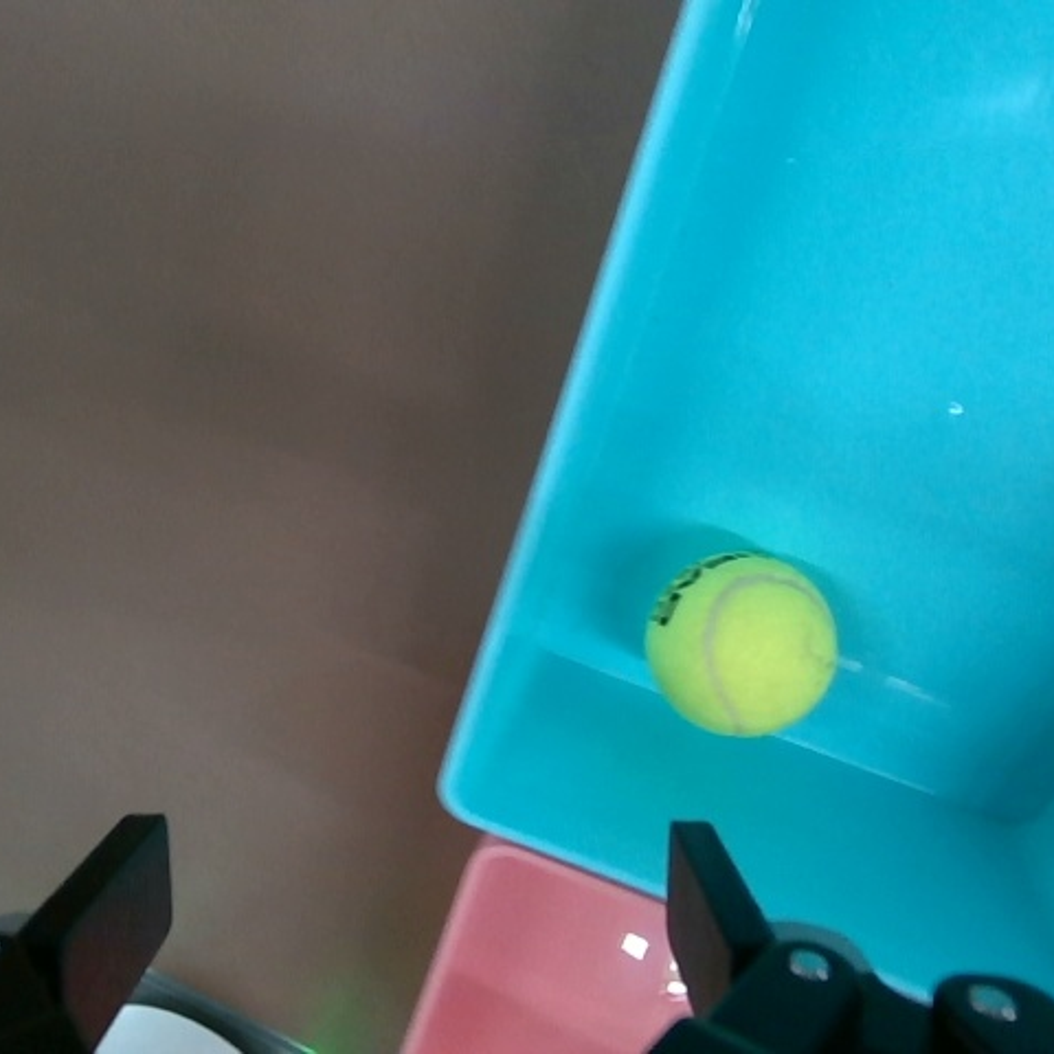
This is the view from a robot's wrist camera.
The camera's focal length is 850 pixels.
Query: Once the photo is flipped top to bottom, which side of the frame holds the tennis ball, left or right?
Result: right
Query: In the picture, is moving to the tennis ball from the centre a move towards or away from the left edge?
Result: away from
